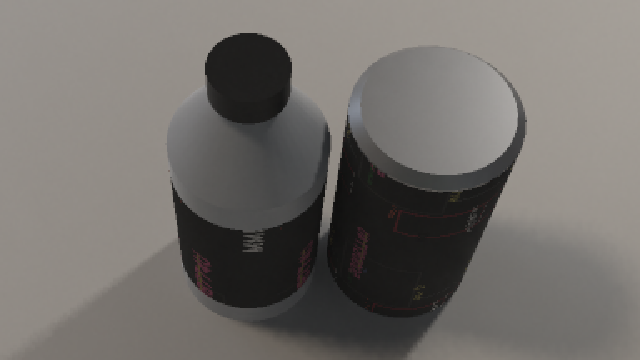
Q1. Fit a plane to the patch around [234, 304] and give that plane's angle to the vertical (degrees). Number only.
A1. 0

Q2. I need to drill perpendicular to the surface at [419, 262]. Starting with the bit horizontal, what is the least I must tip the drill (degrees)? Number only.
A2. 0

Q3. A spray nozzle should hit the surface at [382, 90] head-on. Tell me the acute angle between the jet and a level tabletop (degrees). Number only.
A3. 90

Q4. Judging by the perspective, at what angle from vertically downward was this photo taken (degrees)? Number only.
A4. 32

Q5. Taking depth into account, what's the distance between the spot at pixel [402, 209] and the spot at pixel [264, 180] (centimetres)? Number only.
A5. 5

